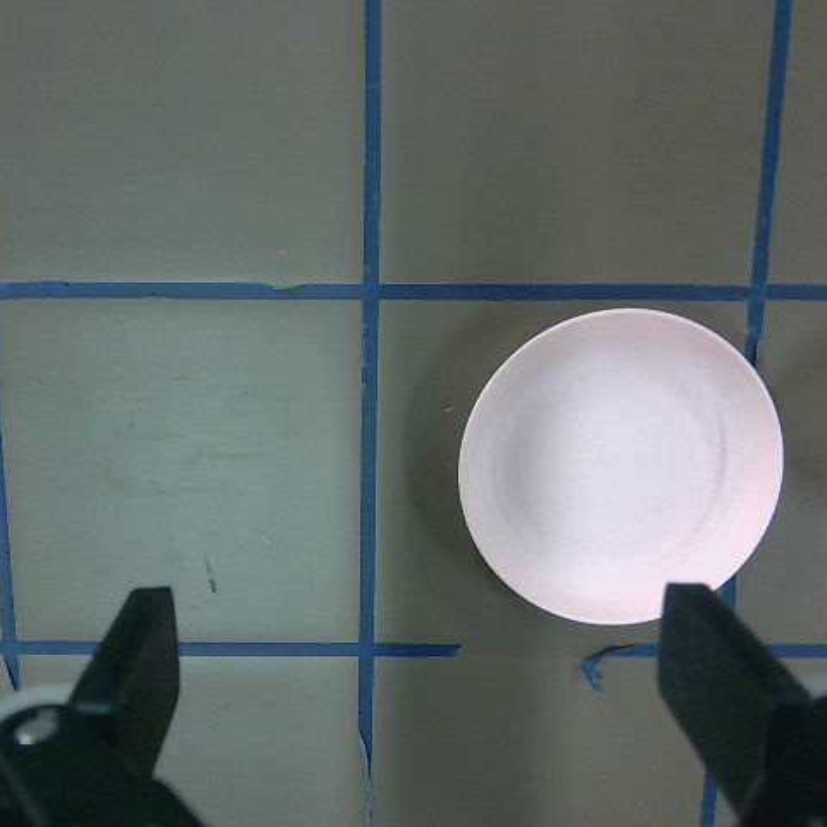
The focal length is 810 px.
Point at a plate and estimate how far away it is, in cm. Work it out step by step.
Position in the image: (622, 455)
Edges: (473, 538), (768, 391)
Size in the image = sqrt((768 - 473)**2 + (538 - 391)**2) = 330 px
Physical size ~ 19.6 cm
Distance from the camera = focal length * physical size / size in the image = 810 * 19.6 / 330 = 48.1 cm
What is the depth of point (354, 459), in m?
0.513
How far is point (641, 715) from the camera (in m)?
0.544
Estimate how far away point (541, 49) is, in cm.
47.1
